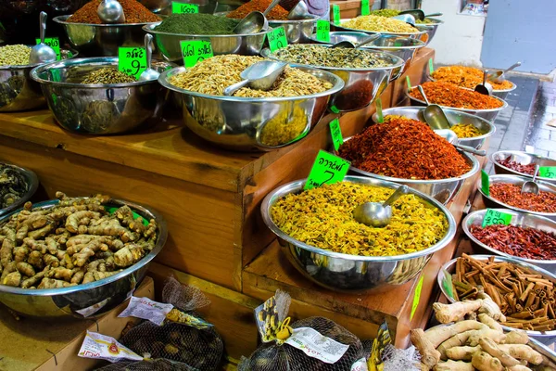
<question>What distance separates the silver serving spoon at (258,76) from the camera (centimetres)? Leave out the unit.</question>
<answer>159.3</answer>
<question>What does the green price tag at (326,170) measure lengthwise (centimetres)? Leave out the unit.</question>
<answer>11.1</answer>
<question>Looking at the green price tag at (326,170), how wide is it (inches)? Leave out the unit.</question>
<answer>3.0</answer>
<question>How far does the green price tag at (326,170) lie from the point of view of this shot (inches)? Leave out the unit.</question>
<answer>69.0</answer>
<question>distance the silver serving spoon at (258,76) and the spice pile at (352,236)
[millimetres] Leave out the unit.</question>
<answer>405</answer>
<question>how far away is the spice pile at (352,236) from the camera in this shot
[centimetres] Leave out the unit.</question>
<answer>150.3</answer>
